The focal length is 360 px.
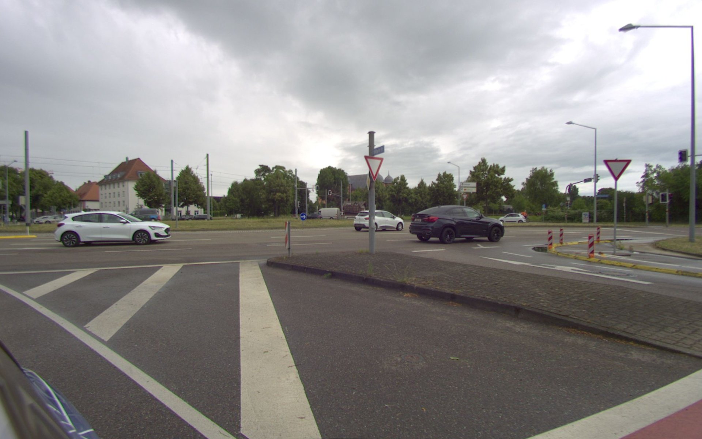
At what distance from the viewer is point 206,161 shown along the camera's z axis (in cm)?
4696

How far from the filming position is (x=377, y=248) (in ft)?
46.6

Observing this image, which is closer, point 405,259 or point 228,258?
point 405,259

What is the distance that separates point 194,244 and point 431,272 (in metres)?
12.3

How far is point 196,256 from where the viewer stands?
1220 centimetres

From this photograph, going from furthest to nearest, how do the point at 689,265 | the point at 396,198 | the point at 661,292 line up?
the point at 396,198 → the point at 689,265 → the point at 661,292

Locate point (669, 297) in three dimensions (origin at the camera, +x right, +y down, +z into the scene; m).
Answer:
(4.55, 1.09, 5.12)

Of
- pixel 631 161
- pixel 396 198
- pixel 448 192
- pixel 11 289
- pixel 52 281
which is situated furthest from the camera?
pixel 396 198

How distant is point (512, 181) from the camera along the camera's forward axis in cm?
5929

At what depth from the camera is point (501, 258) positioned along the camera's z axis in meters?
11.0

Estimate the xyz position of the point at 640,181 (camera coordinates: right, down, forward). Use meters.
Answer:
(41.24, -4.99, 50.98)

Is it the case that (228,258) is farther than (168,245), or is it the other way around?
(168,245)

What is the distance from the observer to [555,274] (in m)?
7.93

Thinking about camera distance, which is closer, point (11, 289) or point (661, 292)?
point (661, 292)

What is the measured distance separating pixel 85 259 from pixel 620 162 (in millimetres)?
18060

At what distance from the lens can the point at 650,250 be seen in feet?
43.7

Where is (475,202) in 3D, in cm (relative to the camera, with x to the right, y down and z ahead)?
(2210, -264, 6196)

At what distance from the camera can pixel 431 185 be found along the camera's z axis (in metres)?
67.7

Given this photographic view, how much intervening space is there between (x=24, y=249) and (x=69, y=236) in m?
1.88

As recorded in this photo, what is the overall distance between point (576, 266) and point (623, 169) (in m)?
5.79

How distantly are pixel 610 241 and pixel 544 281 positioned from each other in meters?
15.0

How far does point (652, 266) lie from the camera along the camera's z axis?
8876 millimetres

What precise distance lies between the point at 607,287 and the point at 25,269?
13.2 meters
